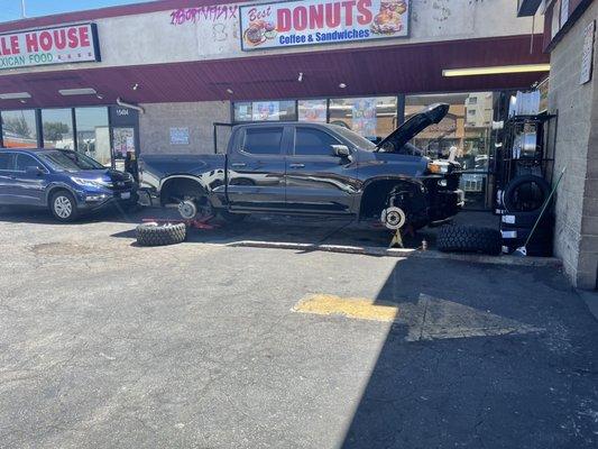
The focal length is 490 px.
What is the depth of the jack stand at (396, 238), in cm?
782.0
